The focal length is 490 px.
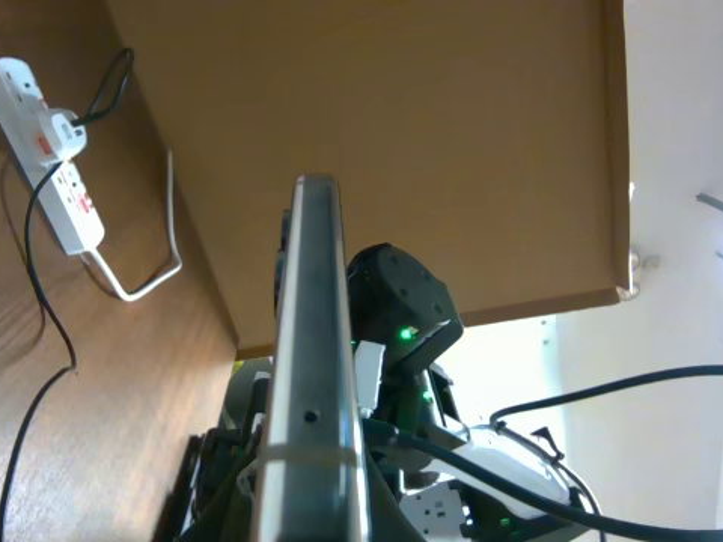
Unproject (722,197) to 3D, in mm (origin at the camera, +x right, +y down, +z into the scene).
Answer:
(1957, -399, 2837)

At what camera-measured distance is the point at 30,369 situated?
1.395 feet

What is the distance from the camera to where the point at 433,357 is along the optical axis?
30.1cm

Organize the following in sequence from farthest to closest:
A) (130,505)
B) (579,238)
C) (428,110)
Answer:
(579,238)
(428,110)
(130,505)

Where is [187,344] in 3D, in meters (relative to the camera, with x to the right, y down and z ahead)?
(-0.290, 0.121, 0.789)

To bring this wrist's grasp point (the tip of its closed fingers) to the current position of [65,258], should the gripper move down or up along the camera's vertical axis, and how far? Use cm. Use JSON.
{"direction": "up", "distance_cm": 4.8}

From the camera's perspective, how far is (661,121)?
2.681 meters

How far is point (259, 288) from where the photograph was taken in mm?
1016

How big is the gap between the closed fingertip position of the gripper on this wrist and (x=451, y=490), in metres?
0.480

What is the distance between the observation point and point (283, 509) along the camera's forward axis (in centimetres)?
6.7

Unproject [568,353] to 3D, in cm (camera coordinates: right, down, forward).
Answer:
(132.6, 52.9, 327.9)

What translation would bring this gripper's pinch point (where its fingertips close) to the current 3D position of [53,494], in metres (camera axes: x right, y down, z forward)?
(-0.272, 0.171, 0.324)

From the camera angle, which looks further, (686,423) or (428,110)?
(686,423)

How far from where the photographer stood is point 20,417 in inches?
15.76

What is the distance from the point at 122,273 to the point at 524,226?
0.703 m

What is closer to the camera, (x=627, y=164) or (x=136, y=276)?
(x=136, y=276)

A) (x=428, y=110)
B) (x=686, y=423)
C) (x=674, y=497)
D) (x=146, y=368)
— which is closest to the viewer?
(x=146, y=368)

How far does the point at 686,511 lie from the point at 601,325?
5.589ft

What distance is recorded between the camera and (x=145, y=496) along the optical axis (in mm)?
564

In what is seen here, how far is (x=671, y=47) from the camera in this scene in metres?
2.534

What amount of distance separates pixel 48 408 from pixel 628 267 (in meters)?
0.964

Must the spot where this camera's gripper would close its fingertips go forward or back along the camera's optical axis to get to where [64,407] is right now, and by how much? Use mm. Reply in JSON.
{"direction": "forward", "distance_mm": 364}

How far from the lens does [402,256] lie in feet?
0.983

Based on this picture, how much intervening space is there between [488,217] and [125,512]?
747 millimetres

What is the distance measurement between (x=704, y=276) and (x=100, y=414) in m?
3.387

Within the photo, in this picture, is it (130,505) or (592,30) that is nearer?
(130,505)

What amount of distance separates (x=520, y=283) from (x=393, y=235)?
270mm
